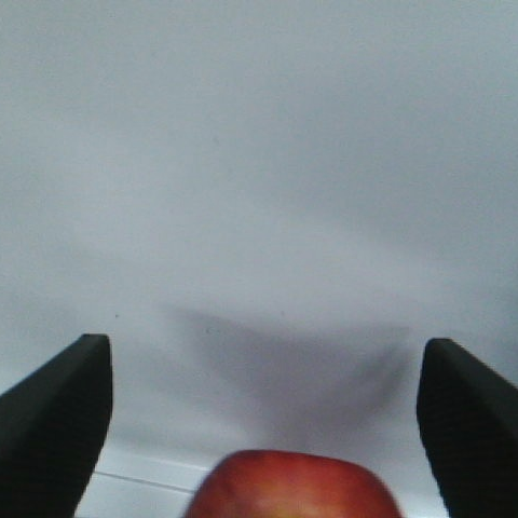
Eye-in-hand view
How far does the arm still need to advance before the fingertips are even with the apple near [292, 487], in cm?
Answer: 1.2
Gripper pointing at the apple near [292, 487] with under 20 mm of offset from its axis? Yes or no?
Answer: no
